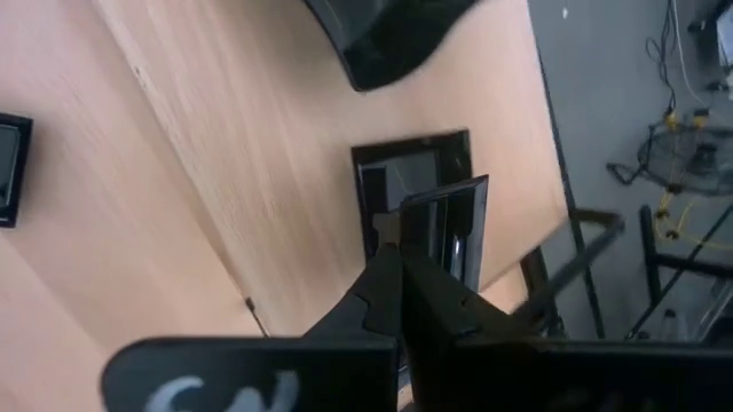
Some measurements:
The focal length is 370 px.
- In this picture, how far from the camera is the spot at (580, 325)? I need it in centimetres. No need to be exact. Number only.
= 207
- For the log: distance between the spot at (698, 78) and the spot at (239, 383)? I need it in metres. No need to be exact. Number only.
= 3.48
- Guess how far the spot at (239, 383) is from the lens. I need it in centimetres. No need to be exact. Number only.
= 3
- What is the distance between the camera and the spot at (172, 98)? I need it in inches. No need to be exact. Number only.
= 5
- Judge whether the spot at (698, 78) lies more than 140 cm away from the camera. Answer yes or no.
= yes
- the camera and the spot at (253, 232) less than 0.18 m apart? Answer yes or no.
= yes
